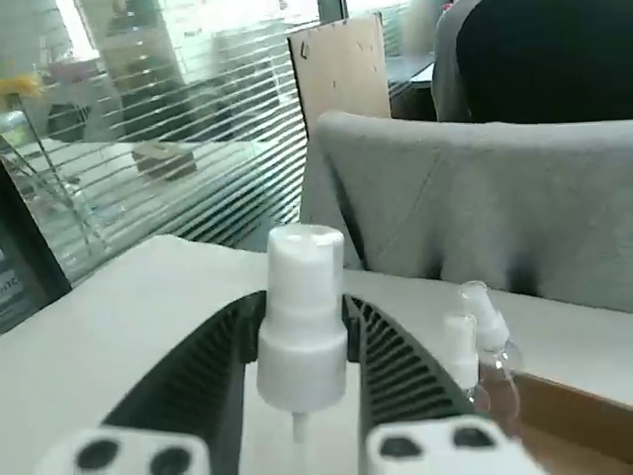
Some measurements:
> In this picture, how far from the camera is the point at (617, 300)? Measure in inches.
It's about 17.5 inches away.
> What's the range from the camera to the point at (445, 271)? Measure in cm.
Estimated at 53.5 centimetres.
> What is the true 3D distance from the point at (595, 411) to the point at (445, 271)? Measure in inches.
About 9.3 inches apart.
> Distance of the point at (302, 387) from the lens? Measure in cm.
12.4 centimetres from the camera.
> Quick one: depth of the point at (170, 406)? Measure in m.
About 0.085 metres from the camera.
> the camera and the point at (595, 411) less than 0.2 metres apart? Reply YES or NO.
NO.
